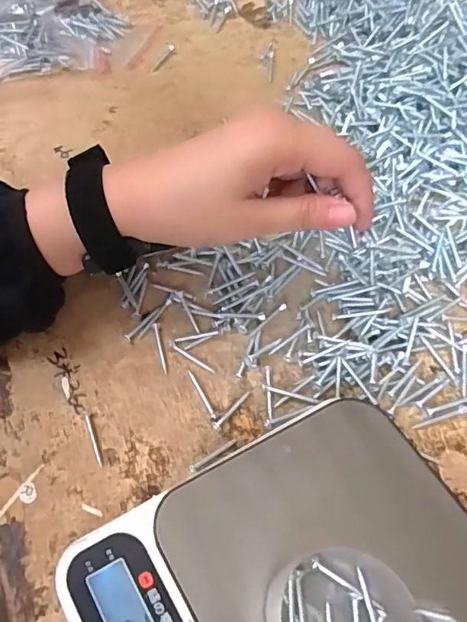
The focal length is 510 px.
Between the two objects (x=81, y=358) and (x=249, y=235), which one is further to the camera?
(x=81, y=358)

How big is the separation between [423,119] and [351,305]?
17.0cm

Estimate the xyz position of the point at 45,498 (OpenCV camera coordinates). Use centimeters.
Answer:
(-10.7, 10.6, 26.4)

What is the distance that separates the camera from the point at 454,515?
0.912 ft

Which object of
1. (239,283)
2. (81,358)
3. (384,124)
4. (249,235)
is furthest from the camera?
(384,124)

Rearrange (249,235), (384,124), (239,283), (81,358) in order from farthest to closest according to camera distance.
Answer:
(384,124), (239,283), (81,358), (249,235)

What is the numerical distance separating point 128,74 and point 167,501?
37.8 cm

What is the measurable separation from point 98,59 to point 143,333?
284mm

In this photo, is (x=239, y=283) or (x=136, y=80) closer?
(x=239, y=283)

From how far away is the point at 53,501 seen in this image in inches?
10.42

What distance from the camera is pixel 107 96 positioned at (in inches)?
17.15

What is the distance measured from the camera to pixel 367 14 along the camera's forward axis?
504mm

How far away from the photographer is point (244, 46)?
0.499 meters

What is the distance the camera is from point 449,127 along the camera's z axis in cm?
43.4

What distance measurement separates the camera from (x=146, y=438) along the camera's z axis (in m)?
0.295

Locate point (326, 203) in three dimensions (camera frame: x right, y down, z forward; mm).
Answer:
(41, -55, 281)

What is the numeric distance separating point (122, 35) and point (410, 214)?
31.0cm

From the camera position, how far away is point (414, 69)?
1.466 ft

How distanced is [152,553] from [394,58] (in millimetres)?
428

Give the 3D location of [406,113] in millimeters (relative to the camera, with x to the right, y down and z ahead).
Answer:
(121, -150, 438)

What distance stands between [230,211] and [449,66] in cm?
27.3

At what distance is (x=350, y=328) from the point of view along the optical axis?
0.356m

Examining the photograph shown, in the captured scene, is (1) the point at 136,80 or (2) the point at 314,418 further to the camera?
(1) the point at 136,80
